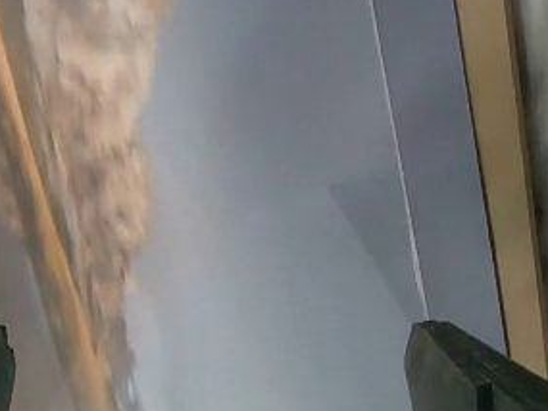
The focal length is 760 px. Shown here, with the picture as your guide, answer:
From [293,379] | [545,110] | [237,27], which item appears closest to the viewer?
[545,110]

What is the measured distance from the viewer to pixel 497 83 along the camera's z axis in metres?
0.157

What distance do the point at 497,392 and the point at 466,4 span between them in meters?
0.086

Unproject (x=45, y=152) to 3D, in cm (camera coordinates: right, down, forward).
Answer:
(-9.8, -2.3, 32.0)

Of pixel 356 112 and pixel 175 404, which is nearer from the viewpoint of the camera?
pixel 356 112

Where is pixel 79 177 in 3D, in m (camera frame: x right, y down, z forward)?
(-0.079, -0.011, 0.304)

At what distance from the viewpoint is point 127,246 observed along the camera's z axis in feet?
0.955

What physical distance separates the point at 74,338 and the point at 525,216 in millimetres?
254

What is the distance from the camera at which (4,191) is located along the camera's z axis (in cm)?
36.6

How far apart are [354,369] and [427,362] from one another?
0.269ft

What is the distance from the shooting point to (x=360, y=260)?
202mm

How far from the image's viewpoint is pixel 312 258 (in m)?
0.216

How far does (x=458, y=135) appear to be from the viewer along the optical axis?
16.9 centimetres

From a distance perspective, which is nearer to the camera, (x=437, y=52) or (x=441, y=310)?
(x=437, y=52)

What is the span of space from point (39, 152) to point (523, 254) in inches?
8.90

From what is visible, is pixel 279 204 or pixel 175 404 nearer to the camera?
pixel 279 204

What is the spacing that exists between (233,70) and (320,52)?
34mm

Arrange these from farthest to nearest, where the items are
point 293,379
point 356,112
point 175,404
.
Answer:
point 175,404 → point 293,379 → point 356,112

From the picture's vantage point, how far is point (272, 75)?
205 mm

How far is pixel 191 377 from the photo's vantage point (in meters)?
0.287

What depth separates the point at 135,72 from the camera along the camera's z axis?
0.827 feet

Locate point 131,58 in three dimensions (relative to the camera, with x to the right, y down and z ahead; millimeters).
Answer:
(-48, -49, 252)
